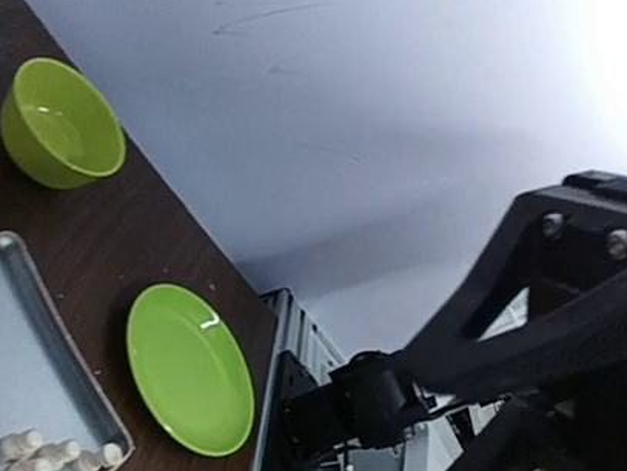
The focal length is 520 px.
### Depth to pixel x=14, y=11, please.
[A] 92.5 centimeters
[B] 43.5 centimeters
B

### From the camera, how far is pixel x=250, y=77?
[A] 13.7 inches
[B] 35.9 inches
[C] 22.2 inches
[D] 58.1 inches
C

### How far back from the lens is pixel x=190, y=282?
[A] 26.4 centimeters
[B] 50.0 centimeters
B

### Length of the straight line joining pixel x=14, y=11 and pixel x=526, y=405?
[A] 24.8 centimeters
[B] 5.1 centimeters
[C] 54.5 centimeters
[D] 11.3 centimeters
C

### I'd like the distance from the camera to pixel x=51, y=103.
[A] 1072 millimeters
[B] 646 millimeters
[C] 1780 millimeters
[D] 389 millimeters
D

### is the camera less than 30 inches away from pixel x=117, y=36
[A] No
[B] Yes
B

